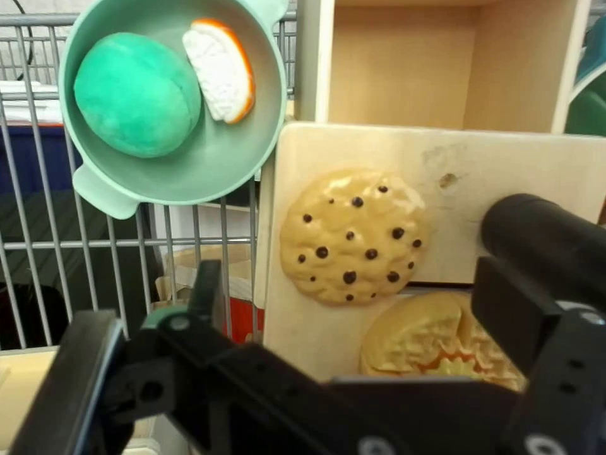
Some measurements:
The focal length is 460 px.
Q1. Could you tell me how far apart the surface at (431, 155) and the surface at (230, 128) really are? No need to be exact.
A1. 5 inches

Q2. Is the surface at (121, 420) or is the surface at (386, 273) the farther one from the camera?
A2. the surface at (386, 273)

Q3. How far does the surface at (379, 234) lie from the point of view of this shot? No need to be exact.
A3. 8 inches

Q4. closer to camera: the surface at (313, 71) or the surface at (230, 128)?
A4. the surface at (313, 71)

Q5. How far does the surface at (219, 242) lie from the point of view of this shot? No need to be exact.
A5. 13 inches

Q6. Is it more than 15 inches from the camera to the surface at (431, 155)?
A6. no

Q7. Tell me the distance between the surface at (313, 71) and the surface at (121, 420). No need to be exact.
A7. 6 inches

